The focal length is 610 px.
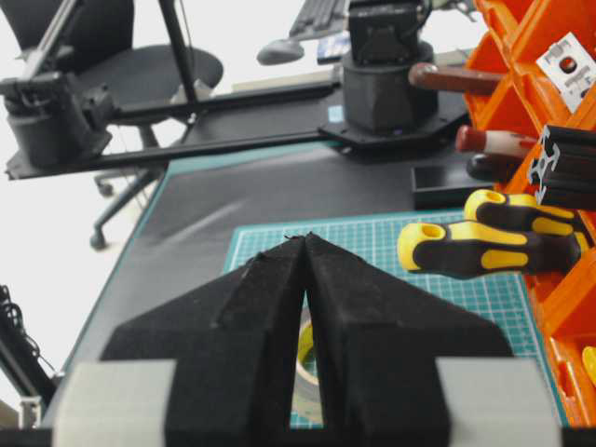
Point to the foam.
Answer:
(304,358)

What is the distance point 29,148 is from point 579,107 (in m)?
0.724

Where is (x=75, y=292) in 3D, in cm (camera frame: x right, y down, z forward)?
(-59.0, 16.3, 163.1)

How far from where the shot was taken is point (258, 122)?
839mm

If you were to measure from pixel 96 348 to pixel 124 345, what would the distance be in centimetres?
48.2

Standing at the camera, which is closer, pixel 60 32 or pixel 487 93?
pixel 487 93

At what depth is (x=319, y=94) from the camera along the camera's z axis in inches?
34.72

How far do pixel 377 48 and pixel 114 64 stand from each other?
137.6cm

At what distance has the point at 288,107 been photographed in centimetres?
86.0

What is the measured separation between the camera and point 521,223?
32.0 cm

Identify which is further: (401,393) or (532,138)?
(532,138)

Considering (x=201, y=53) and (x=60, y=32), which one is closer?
(x=60, y=32)

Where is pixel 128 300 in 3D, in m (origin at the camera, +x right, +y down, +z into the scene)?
(-0.156, 0.064, 0.570)

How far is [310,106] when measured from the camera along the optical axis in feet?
2.794

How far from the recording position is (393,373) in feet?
0.233

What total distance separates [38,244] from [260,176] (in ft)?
4.430

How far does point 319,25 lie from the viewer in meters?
1.262

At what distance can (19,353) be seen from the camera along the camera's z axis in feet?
1.592
